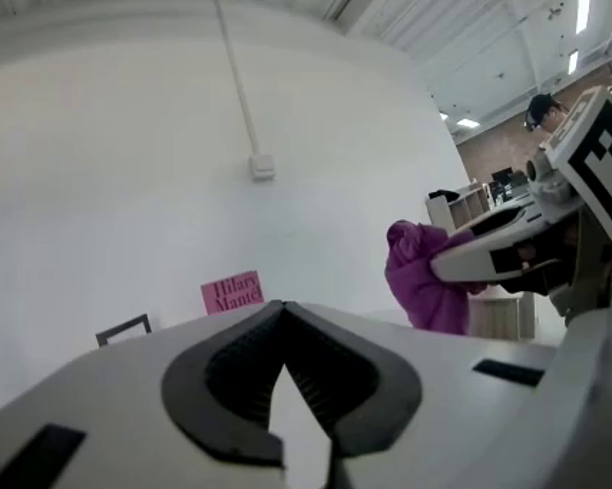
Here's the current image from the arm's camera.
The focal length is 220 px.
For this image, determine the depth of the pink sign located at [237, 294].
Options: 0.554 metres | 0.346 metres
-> 0.554 metres
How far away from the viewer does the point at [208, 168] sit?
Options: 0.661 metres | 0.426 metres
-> 0.661 metres
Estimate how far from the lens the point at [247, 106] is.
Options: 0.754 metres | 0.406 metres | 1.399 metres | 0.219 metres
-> 0.754 metres
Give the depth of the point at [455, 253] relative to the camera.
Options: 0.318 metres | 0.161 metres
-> 0.161 metres
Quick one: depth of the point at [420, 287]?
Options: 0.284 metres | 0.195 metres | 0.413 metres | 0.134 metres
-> 0.195 metres
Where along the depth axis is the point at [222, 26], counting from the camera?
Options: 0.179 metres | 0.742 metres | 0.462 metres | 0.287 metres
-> 0.742 metres
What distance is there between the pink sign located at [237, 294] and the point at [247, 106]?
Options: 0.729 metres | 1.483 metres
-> 0.729 metres
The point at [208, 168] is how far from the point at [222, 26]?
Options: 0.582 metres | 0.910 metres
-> 0.910 metres
